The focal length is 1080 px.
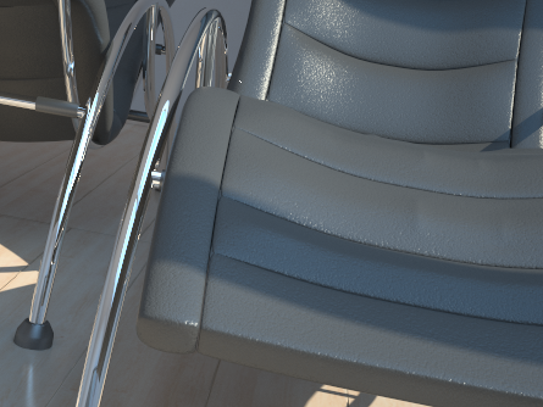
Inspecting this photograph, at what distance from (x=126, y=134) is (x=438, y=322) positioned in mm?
3697

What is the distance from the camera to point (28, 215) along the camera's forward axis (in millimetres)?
3011

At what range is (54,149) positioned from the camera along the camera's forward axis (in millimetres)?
4144

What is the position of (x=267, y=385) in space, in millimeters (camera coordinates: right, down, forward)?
(-8, 341, 2034)

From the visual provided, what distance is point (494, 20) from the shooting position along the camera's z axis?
2483mm

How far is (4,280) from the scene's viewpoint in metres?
2.36

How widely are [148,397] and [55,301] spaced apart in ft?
1.67

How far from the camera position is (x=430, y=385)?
1.19 m

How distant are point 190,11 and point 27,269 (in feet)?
9.34

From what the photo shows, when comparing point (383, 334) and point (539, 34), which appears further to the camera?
point (539, 34)

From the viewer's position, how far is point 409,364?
1.20 metres

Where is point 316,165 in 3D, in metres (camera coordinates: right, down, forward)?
(0.06, -0.05, 1.54)

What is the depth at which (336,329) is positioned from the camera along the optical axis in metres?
1.23

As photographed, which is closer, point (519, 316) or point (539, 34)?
point (519, 316)

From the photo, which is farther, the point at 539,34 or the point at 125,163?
the point at 125,163

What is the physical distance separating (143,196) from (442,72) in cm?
110

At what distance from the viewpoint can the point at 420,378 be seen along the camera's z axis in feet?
3.89

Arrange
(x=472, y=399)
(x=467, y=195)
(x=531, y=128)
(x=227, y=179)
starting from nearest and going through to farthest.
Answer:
1. (x=472, y=399)
2. (x=227, y=179)
3. (x=467, y=195)
4. (x=531, y=128)

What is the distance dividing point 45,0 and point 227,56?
0.50m

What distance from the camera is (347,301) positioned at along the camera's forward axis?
128cm

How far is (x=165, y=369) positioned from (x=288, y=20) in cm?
88

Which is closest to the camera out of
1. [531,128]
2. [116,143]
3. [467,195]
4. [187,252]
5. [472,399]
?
[472,399]

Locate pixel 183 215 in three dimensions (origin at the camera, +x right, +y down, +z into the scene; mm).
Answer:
(-109, 14, 1338)
